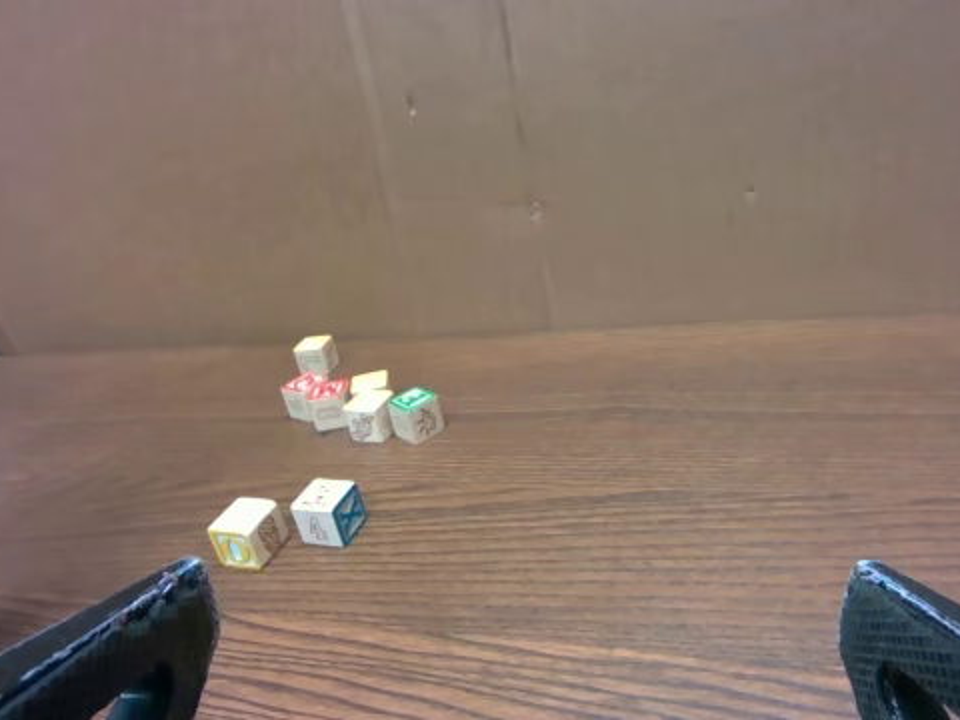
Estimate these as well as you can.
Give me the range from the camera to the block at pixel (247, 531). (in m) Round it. That's 0.39 metres.
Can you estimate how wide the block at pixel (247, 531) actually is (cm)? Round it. Maybe 5 centimetres.
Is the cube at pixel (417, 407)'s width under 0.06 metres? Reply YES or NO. YES
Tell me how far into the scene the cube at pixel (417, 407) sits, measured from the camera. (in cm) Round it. It's 49 centimetres away.
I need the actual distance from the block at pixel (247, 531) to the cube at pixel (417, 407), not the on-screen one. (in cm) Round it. I'd say 15 centimetres.
